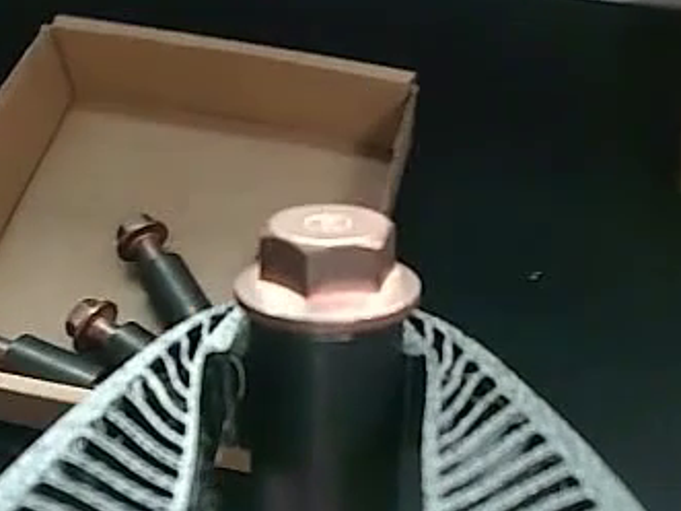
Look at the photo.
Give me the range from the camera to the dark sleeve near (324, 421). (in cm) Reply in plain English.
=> In camera coordinates, the dark sleeve near (324, 421) has a depth of 11.9 centimeters.
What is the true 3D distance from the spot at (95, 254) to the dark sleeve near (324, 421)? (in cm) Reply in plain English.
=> A straight line from the spot at (95, 254) to the dark sleeve near (324, 421) would be 27.1 centimeters long.
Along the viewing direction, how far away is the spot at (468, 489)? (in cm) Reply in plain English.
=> The spot at (468, 489) lies at roughly 9.7 centimeters from the camera.
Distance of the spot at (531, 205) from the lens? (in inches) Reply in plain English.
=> The spot at (531, 205) appears at a camera distance of 14.9 inches.
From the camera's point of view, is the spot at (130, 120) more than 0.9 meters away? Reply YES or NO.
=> NO
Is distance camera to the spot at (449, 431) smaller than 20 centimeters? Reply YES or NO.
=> YES
